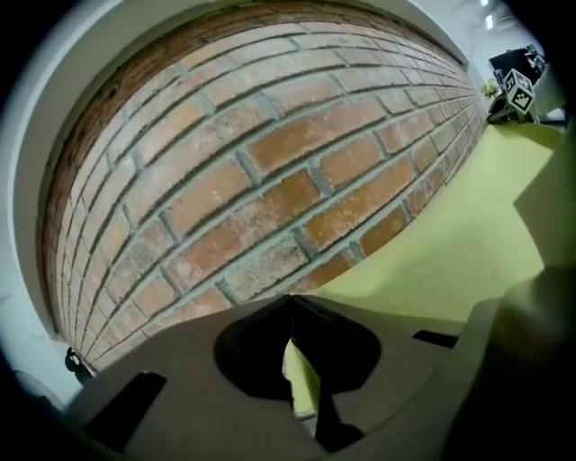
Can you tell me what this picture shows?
A wide-angle view past a gripper shows a brick wall beside a yellow-green surface, with a cube bearing black-and-white markers in the upper right.
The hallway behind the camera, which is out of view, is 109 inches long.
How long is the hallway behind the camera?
109 inches
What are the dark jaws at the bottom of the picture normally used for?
They are normally used for gripping and picking up objects.
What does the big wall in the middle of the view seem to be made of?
It seems to be made of reddish-brown bricks with grey mortar between them.
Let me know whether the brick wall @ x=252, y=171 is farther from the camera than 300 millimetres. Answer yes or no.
no
